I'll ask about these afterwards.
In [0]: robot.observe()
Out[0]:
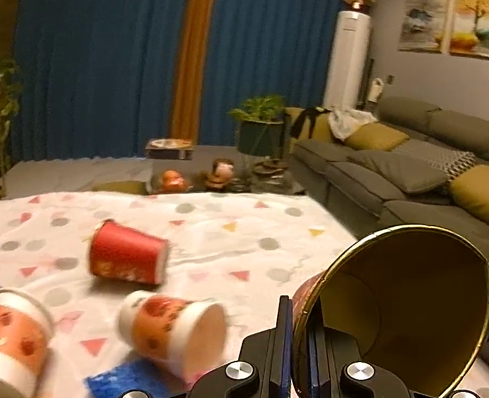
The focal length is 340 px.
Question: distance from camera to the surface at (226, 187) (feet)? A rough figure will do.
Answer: 4

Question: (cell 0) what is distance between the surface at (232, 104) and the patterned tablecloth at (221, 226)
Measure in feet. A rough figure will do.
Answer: 9

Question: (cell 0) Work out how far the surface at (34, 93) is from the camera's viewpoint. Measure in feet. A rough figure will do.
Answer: 9

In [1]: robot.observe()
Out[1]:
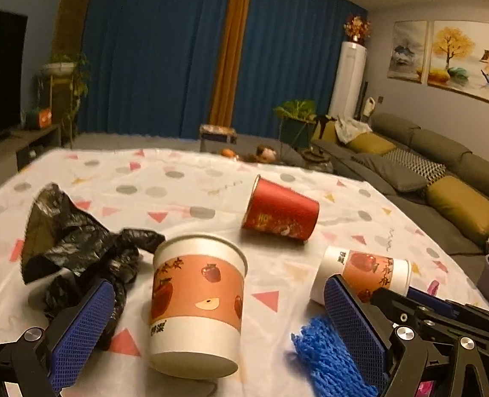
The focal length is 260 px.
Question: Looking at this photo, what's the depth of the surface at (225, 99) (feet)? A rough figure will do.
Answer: 10

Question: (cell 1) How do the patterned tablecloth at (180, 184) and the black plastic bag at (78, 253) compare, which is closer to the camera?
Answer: black plastic bag

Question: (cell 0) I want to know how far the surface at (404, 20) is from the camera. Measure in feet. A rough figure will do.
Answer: 9

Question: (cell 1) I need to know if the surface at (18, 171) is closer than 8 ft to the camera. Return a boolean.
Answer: true

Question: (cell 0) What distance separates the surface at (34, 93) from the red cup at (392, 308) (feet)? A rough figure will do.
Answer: 11

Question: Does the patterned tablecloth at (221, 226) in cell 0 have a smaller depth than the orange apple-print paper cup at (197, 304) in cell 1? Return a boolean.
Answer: false

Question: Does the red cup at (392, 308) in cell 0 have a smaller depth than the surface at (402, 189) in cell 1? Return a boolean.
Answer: true

